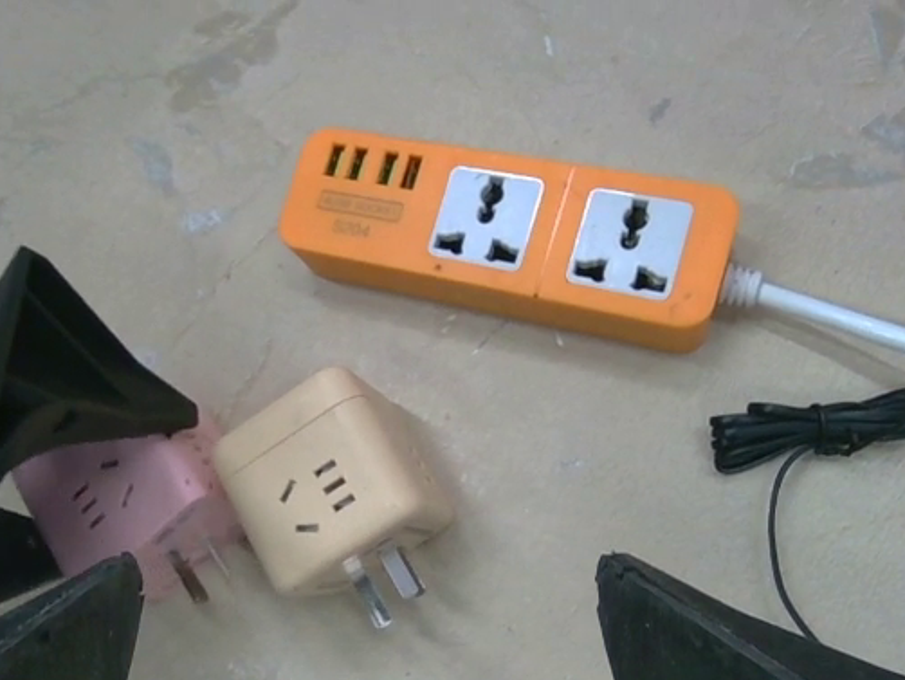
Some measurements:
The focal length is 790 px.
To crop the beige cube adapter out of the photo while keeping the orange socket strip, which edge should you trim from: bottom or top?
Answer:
Bottom.
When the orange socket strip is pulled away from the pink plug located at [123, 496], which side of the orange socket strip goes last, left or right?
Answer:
Left.
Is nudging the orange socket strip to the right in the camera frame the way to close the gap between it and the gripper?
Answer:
No.
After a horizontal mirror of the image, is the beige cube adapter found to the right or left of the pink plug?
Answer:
Left.
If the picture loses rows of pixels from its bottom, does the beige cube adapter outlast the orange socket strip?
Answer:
No.
